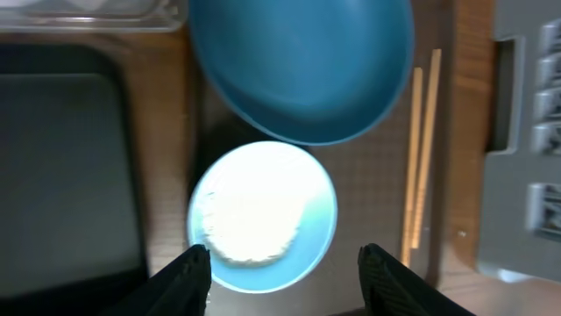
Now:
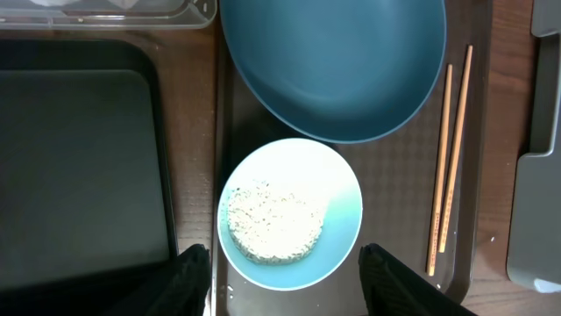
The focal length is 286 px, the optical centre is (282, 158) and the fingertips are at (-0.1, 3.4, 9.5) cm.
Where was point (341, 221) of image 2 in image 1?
[316, 221]
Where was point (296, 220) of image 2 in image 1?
[272, 222]
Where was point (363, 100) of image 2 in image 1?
[334, 102]
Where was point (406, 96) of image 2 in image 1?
[375, 99]
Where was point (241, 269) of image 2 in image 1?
[216, 274]
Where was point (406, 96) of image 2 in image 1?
[375, 98]
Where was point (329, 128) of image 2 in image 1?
[301, 130]
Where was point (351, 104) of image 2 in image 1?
[323, 106]
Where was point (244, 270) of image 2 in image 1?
[220, 275]
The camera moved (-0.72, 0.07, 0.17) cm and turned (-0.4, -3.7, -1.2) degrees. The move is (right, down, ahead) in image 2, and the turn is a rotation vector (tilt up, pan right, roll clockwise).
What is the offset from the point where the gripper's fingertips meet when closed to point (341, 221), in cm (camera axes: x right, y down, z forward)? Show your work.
In image 1: (316, 221)
Lens distortion: small
With the camera's turn undone = (316, 221) rotated by (0.4, 3.7, 1.2) degrees = (334, 220)
Disparity in x = 334 − 341 = -7 px, too small to triangulate
Estimated depth ≈ 25.4 cm
Right of the camera = (x − centre x) × depth ÷ focal length = (341 − 282) × 25.4 ÷ 286 = 5.2 cm
Down from the camera = (y − centre y) × depth ÷ focal length = (221 − 158) × 25.4 ÷ 286 = 5.6 cm
Offset = (right, down, depth) − fingertips = (5.2, 5.6, 25.4) − (-0.1, 3.4, 9.5) = (5.3, 2.2, 15.9) cm
Between the fingers? no
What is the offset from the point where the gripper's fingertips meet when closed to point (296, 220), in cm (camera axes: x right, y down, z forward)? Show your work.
In image 1: (272, 222)
Lens distortion: small
With the camera's turn undone = (272, 222) rotated by (0.4, 3.7, 1.2) degrees = (289, 220)
Disparity in x = 289 − 296 = -7 px, too small to triangulate
Estimated depth ≈ 25.8 cm
Right of the camera = (x − centre x) × depth ÷ focal length = (296 − 282) × 25.8 ÷ 286 = 1.3 cm
Down from the camera = (y − centre y) × depth ÷ focal length = (220 − 158) × 25.8 ÷ 286 = 5.6 cm
Offset = (right, down, depth) − fingertips = (1.3, 5.6, 25.8) − (-0.1, 3.4, 9.5) = (1.4, 2.2, 16.3) cm
Between the fingers? no
